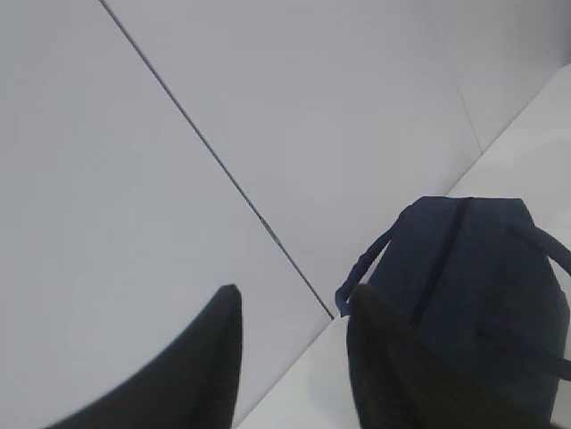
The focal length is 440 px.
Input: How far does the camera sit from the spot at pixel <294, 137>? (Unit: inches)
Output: about 22.1 in
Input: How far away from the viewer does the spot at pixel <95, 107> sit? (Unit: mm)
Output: about 428 mm
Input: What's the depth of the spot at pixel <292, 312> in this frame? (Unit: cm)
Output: about 62.5 cm
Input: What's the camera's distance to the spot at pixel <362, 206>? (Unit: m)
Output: about 0.659 m
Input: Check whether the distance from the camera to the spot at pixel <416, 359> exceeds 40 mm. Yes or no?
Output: yes
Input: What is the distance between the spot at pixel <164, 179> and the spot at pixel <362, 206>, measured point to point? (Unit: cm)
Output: about 30.7 cm
